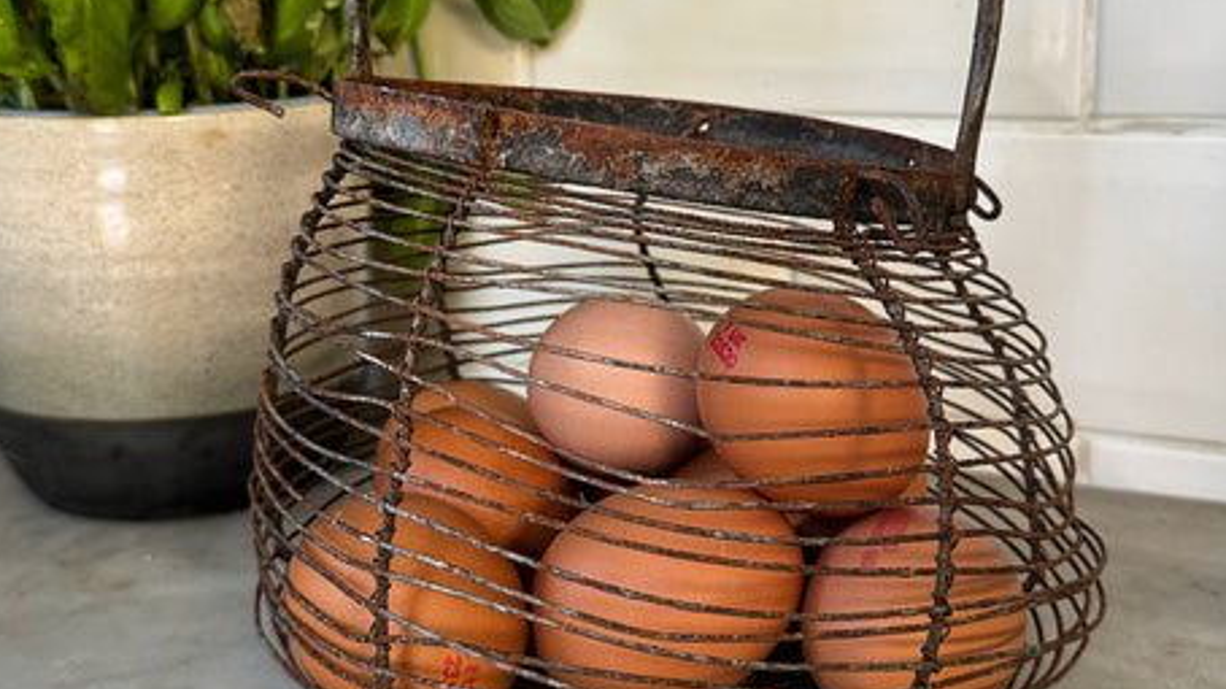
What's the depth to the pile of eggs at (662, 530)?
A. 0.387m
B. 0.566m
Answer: A. 0.387m
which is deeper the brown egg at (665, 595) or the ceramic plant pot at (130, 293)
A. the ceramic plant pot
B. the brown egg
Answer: A. the ceramic plant pot
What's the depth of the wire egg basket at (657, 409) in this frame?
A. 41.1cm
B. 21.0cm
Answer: A. 41.1cm
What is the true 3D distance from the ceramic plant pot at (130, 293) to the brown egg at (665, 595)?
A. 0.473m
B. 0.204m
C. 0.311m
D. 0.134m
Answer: B. 0.204m
